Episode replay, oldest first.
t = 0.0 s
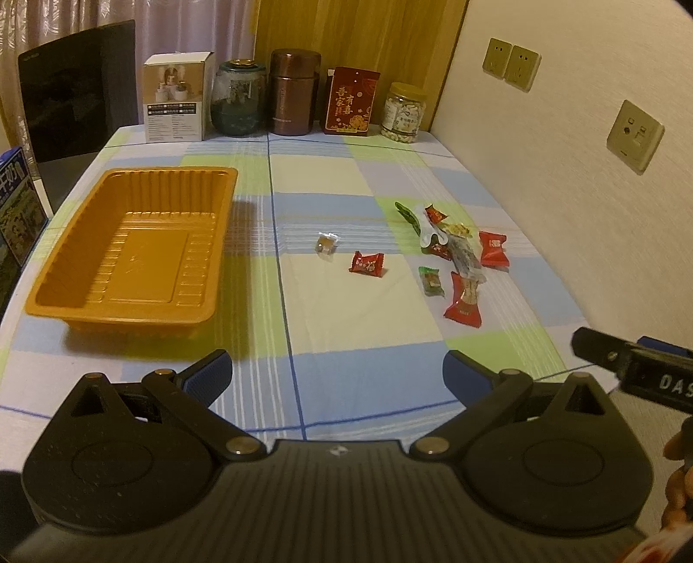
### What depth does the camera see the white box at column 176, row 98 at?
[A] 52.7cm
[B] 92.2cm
[A] 52.7cm

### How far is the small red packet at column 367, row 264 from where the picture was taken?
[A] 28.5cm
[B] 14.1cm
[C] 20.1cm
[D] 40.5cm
[D] 40.5cm

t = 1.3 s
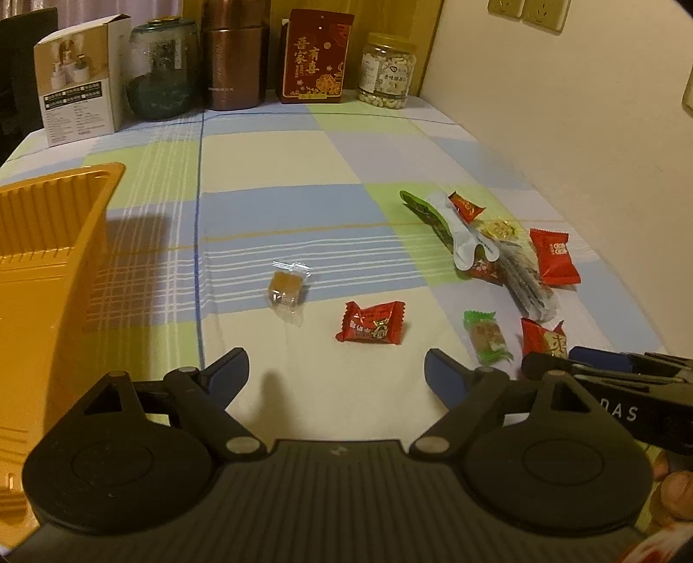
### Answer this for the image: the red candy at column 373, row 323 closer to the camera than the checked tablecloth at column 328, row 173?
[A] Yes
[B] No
[A] Yes

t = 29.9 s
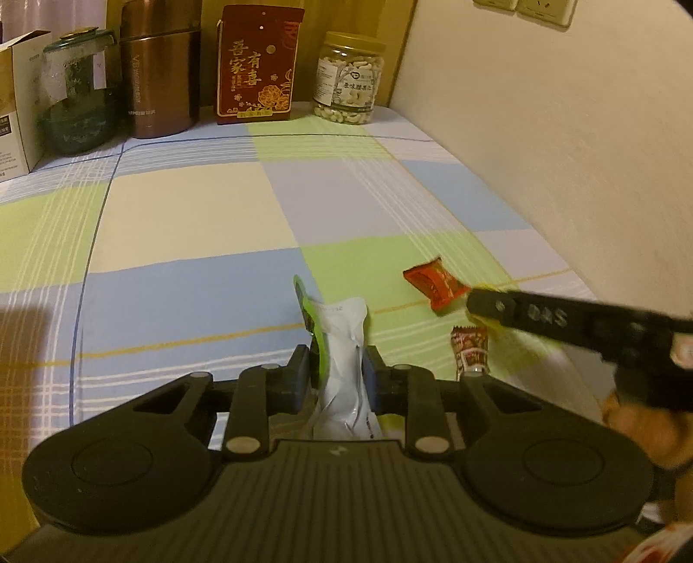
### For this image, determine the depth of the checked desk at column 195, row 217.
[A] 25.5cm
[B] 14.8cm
[A] 25.5cm

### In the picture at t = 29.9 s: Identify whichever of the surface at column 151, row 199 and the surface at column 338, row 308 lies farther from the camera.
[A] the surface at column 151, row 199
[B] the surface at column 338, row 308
[A] the surface at column 151, row 199

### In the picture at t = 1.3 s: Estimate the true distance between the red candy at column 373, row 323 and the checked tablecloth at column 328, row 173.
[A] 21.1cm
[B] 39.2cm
[A] 21.1cm

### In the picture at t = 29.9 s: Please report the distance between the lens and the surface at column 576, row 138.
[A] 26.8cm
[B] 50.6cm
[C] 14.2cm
[A] 26.8cm

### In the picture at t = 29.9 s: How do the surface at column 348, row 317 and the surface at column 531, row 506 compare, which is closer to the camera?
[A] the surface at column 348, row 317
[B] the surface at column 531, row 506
[B] the surface at column 531, row 506

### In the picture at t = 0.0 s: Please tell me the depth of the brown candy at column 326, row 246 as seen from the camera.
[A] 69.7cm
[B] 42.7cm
[B] 42.7cm

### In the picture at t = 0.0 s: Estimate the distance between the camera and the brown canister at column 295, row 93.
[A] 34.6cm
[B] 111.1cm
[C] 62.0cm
[C] 62.0cm

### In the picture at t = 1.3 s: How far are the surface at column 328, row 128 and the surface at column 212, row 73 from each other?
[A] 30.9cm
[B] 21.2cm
[B] 21.2cm

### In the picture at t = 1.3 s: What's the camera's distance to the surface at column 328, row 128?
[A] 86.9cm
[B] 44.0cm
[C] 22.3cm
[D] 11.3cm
[B] 44.0cm

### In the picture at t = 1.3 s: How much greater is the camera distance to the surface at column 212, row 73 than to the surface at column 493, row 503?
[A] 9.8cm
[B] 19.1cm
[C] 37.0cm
[C] 37.0cm

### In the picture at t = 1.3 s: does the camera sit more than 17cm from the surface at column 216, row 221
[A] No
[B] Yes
[B] Yes

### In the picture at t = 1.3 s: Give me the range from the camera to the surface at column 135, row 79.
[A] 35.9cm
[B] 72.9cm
[A] 35.9cm

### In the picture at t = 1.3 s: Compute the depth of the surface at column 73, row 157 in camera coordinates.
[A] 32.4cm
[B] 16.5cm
[A] 32.4cm

